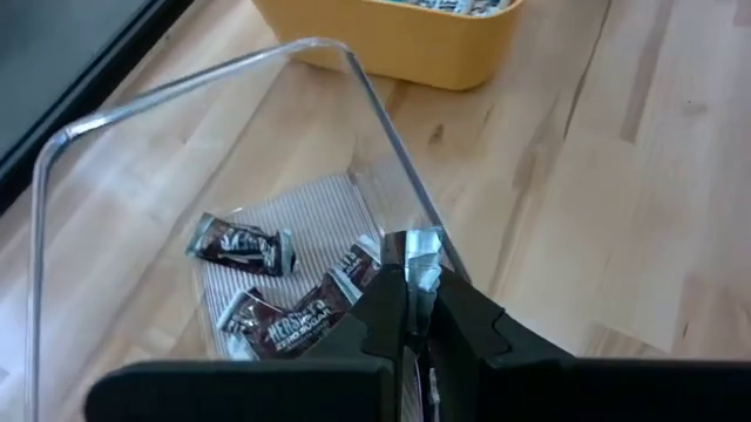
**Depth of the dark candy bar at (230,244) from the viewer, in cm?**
24.0 cm

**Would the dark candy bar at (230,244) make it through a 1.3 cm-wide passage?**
Nope

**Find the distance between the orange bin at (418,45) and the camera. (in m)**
0.246 m

